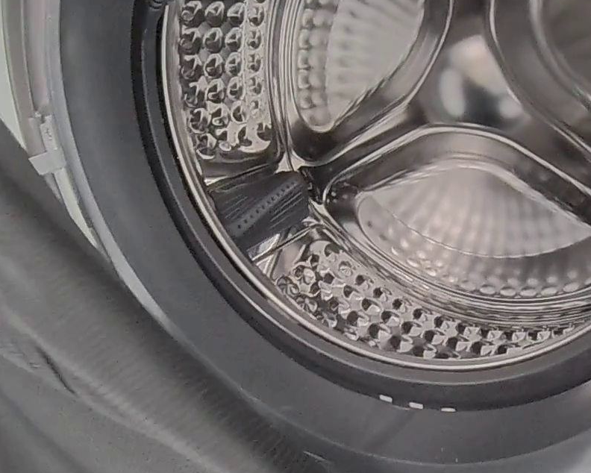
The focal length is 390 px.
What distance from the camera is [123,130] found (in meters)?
0.243

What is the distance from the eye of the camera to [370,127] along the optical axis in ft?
1.387

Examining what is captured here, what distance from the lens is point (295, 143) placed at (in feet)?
1.656

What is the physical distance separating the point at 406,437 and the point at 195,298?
0.161 metres

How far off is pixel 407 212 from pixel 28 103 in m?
0.371

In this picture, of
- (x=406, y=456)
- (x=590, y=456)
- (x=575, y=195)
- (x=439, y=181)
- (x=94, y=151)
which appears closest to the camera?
(x=590, y=456)

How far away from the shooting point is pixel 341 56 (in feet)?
1.408

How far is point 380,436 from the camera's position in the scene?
0.177 metres

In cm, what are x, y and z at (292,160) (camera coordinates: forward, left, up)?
(51.2, 0.5, 10.0)

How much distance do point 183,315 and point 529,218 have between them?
0.316 meters

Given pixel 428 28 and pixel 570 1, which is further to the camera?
pixel 428 28

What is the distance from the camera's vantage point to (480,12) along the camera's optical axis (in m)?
0.296

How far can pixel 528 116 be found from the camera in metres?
0.301

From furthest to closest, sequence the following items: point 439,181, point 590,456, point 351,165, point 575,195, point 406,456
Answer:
point 351,165 > point 439,181 > point 575,195 > point 406,456 > point 590,456

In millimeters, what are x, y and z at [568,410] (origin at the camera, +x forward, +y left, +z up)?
(111, -99, -63)

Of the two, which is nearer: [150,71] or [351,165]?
[150,71]

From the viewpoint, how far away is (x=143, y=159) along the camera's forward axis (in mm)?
258

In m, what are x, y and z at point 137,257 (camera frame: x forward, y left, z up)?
(0.245, 0.102, -0.012)

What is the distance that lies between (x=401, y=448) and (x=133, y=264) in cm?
19.1

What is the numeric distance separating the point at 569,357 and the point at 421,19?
33.2 cm

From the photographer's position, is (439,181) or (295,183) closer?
(439,181)

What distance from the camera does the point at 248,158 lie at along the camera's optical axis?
48.4 centimetres

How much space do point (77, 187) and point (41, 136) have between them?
6.1 cm
